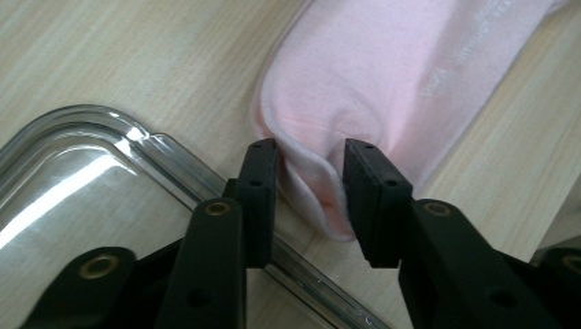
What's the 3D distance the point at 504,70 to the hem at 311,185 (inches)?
4 in.
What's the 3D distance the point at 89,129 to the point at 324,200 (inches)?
4 in.
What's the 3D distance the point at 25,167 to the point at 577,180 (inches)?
9 in.
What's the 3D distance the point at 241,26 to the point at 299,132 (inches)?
2 in.
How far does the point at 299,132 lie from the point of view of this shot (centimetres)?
10 cm.
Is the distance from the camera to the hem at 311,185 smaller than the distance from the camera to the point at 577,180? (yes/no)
Yes.
